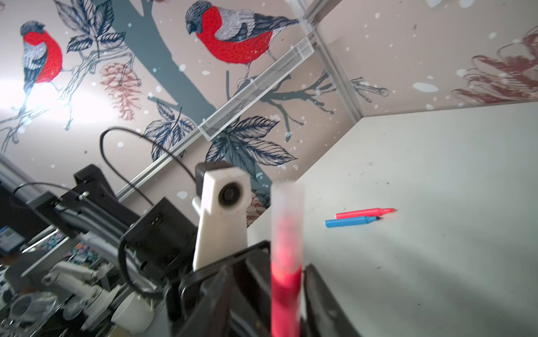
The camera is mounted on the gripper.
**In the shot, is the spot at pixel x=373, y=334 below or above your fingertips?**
Below.

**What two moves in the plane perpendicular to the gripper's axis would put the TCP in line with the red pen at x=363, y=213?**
20.5cm right; 17.6cm down.

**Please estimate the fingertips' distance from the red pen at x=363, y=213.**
About 36.8cm.

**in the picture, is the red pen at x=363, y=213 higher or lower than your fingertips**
Higher.

